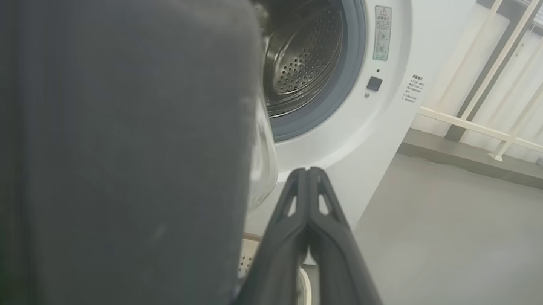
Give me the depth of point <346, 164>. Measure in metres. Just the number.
0.527
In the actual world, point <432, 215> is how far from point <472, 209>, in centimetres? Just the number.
20.6
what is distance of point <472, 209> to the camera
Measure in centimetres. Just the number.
95.8
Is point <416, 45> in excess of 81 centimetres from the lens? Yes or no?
no
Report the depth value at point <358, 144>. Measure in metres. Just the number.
0.505
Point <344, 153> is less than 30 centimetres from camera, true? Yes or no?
no
